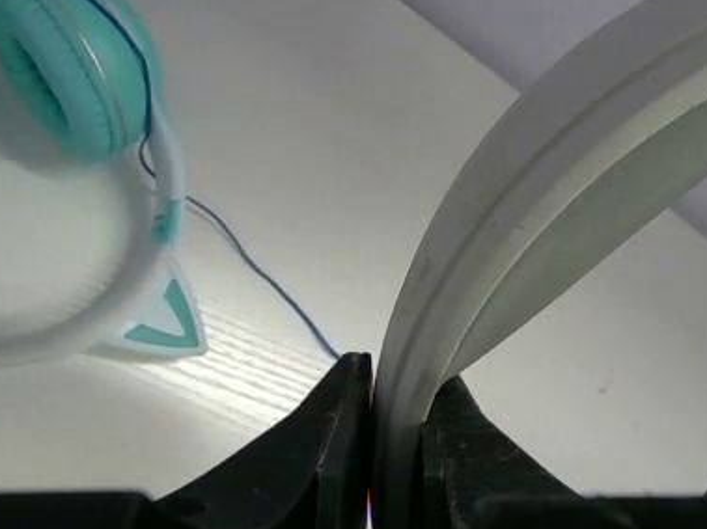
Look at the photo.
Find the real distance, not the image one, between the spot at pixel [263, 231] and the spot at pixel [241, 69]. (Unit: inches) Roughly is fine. 4 in
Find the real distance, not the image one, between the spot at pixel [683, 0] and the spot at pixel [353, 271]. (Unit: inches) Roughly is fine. 15 in
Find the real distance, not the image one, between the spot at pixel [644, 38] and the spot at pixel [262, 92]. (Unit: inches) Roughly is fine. 15 in
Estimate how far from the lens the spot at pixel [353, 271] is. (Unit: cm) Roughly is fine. 46 cm
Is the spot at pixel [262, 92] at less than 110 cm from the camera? yes
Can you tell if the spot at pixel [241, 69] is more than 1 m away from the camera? no
